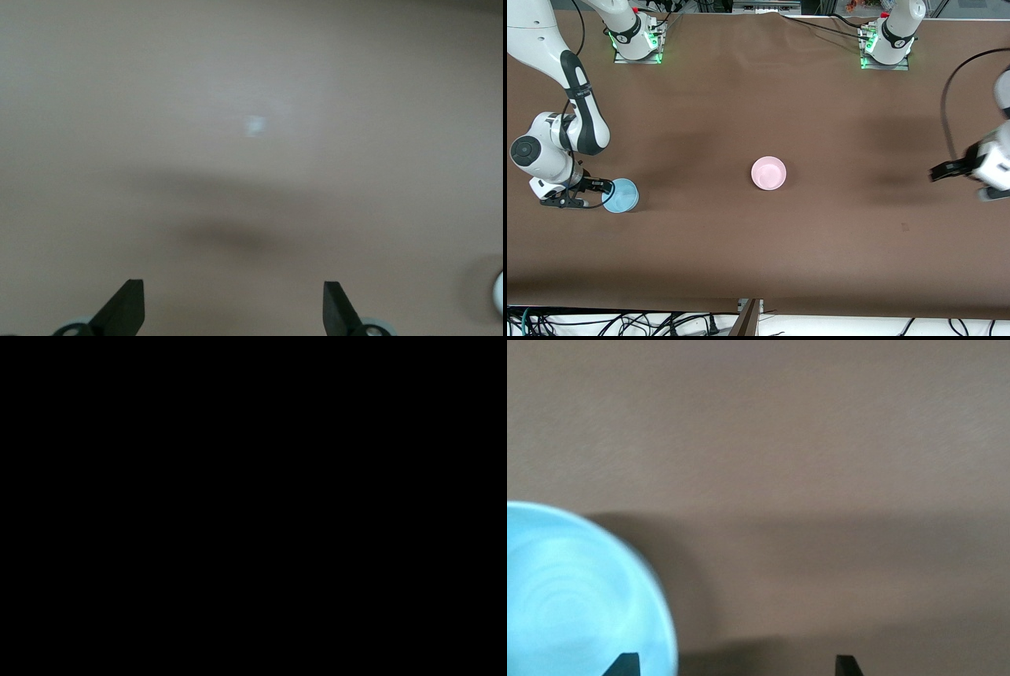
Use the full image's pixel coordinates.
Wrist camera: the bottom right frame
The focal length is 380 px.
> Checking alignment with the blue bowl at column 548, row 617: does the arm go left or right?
left
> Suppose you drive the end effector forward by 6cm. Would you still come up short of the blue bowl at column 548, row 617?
No
